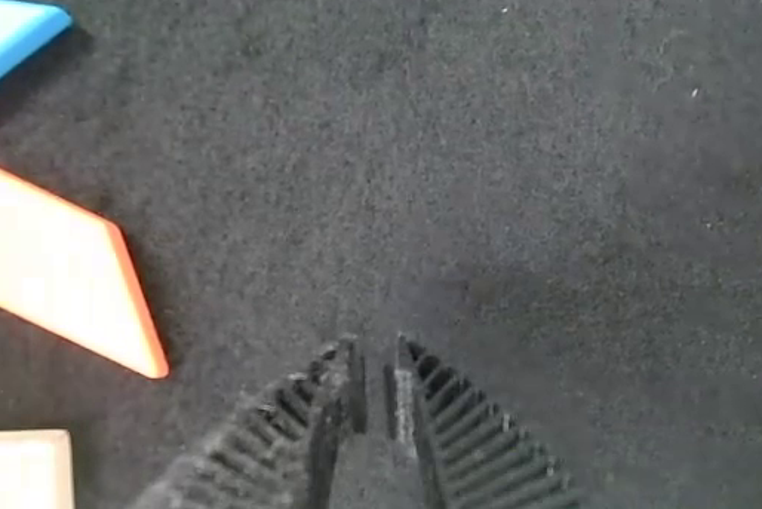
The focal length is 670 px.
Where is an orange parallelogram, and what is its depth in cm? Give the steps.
Position in the image: (33, 254)
Opposite edges: (30, 321), (82, 210)
Apparent size = √((82 − 30)² + (321 − 210)²) = 123 px
Physical size ≈ 2.6 cm
Distance from the camera = focal length × physical size / apparent size = 670 × 2.6 / 123 = 14.2 cm
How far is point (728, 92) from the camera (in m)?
0.159
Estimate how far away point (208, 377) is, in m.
0.154
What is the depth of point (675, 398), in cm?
16.0
